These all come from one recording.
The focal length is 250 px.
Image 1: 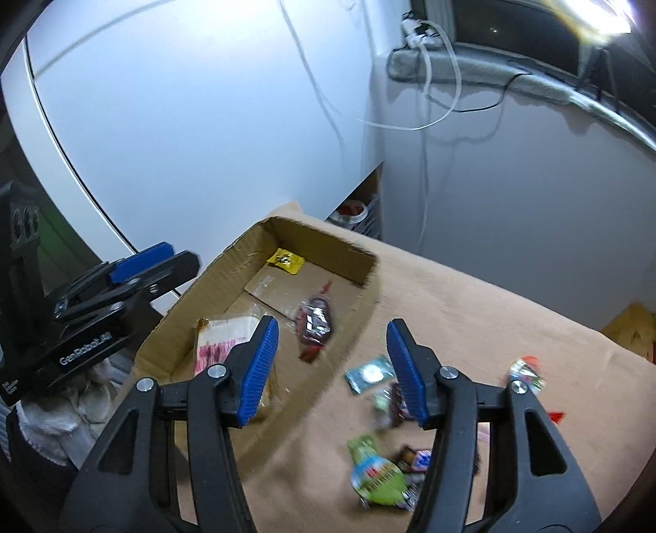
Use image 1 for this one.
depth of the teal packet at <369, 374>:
22 centimeters
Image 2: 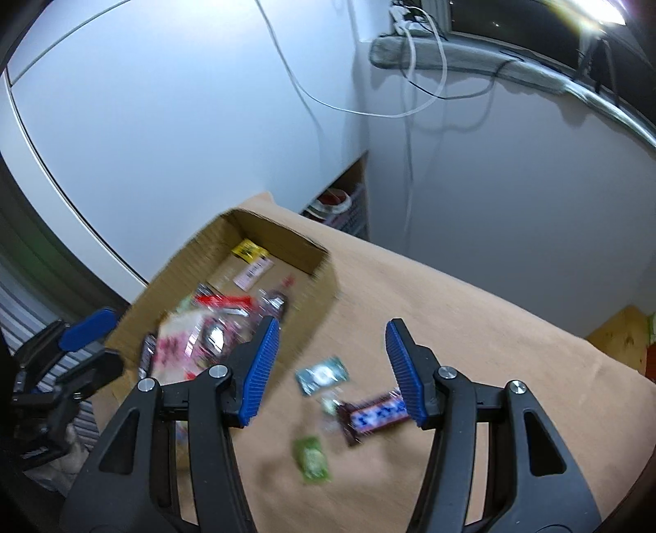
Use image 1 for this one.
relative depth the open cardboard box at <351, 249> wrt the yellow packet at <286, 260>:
-7 centimeters
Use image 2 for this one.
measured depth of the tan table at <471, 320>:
22 centimeters
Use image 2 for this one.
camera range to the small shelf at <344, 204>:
71 centimeters
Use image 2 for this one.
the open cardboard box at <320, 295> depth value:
22 centimeters
